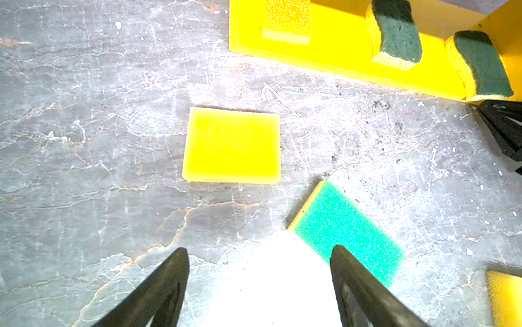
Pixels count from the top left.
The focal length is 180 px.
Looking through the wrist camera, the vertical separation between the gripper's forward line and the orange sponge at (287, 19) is 13.0 cm up.
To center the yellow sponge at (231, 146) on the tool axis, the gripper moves 2.8 cm left and 1.0 cm up.
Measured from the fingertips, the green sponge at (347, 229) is 14.7 cm away.
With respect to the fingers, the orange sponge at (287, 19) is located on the right.
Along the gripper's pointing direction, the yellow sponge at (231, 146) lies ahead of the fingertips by 11.4 cm.
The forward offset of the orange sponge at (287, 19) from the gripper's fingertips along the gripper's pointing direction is 23.5 cm.
